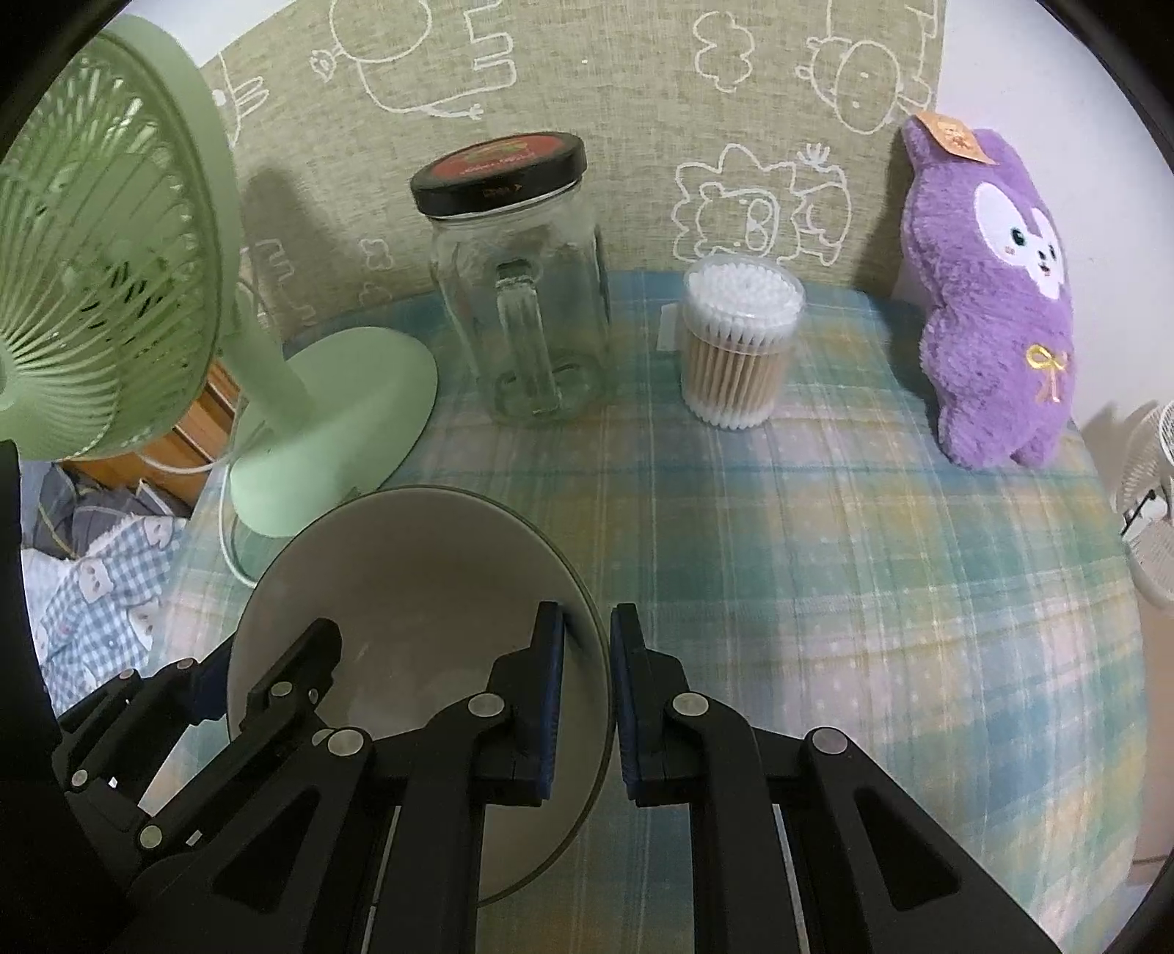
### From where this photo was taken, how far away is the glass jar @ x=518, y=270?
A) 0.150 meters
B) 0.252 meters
A

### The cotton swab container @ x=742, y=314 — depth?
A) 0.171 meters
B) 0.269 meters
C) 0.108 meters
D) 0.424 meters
A

